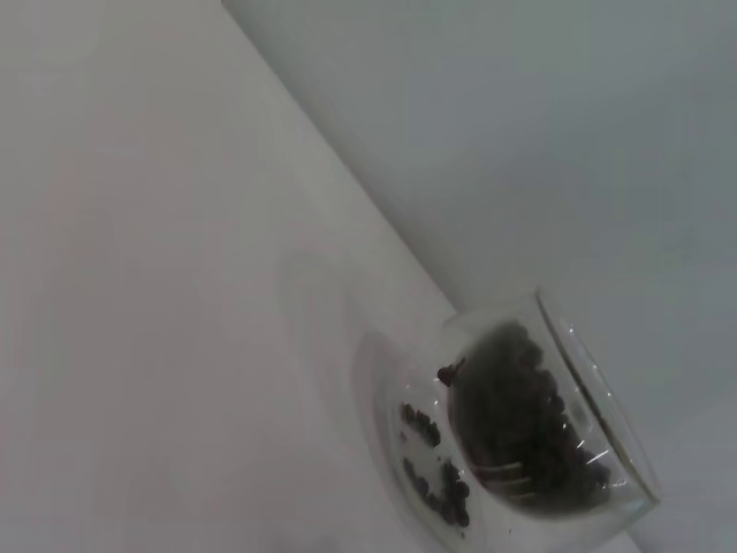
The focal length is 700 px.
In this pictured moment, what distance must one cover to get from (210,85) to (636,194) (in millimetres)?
275

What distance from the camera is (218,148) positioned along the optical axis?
0.906ft

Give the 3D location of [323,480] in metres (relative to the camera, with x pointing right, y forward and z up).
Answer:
(-0.011, 0.211, -0.061)

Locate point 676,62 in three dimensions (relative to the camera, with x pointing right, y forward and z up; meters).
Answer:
(0.173, 0.388, 0.119)

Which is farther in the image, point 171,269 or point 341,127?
point 341,127

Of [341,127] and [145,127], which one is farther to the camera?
[341,127]

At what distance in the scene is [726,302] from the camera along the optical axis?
0.483 metres

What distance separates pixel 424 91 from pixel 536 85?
6.3 cm

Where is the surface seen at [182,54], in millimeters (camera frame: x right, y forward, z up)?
(-74, 295, 94)

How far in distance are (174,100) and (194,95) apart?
0.070 feet

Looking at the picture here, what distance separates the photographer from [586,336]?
51.2 cm

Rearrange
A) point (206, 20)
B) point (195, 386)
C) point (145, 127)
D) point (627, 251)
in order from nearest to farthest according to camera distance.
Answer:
1. point (195, 386)
2. point (145, 127)
3. point (206, 20)
4. point (627, 251)

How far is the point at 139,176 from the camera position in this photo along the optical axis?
0.211 meters

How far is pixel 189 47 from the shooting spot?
1.005ft

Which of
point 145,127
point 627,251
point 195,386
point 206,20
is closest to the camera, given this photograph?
point 195,386

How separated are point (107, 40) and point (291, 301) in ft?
0.359

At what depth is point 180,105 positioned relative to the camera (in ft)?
0.873

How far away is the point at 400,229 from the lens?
1.525ft

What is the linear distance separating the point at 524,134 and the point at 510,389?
232 mm

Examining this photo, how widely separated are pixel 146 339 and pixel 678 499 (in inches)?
22.26

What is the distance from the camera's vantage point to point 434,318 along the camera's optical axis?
17.44 inches

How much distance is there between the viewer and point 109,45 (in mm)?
239

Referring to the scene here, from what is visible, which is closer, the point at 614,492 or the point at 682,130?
the point at 614,492
